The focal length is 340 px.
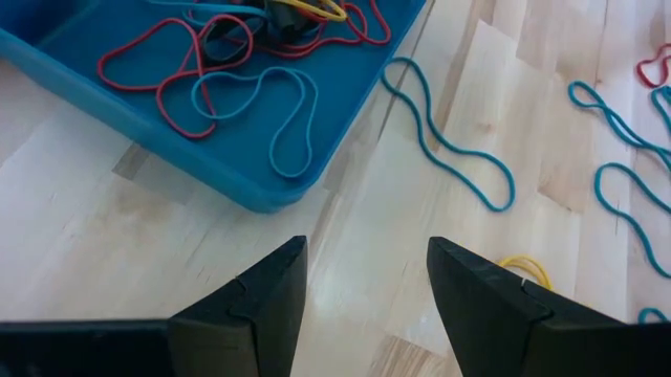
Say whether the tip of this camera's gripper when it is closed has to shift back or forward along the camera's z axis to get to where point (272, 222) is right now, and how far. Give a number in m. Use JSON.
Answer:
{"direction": "forward", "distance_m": 0.092}

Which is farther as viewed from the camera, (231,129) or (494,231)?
(494,231)

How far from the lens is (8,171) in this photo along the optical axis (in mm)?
173

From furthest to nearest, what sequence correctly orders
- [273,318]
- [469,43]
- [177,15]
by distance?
[469,43] → [177,15] → [273,318]

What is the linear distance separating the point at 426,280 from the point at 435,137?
106 millimetres

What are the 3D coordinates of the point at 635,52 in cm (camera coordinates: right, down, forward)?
(32.1, -15.0, 36.3)

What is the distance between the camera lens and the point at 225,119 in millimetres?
213

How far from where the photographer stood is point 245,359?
5.4cm

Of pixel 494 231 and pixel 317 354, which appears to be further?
pixel 494 231

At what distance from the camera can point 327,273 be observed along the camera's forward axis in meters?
0.202

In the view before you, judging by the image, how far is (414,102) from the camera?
0.855ft

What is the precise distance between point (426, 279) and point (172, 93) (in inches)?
7.78

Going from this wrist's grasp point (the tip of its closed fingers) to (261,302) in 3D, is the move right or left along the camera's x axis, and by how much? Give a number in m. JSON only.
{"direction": "left", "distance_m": 0.025}

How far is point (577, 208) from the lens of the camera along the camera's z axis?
27.1cm

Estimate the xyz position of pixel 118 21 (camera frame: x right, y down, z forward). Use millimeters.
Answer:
(-140, -109, 214)

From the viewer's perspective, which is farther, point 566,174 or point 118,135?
point 566,174

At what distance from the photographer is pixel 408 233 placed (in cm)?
22.5

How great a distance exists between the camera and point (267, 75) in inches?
9.07

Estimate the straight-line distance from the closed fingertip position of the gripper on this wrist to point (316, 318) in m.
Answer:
0.101

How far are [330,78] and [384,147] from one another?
0.063 m

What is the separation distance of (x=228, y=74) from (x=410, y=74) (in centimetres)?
13.9

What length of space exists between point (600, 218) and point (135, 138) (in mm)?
342

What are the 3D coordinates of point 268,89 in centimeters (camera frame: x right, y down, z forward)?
(-4.7, -6.9, 22.8)

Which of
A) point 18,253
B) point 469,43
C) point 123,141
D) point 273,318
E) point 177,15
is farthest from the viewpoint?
point 469,43

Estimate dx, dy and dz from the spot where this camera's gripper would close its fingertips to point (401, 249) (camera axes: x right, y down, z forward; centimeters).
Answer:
(3.0, 1.9, 11.0)

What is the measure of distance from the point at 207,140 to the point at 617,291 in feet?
1.032

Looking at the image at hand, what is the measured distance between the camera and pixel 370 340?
0.646 feet
